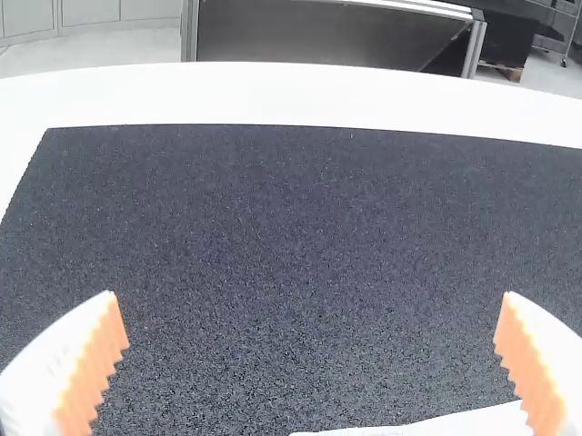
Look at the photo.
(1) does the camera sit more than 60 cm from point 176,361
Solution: nope
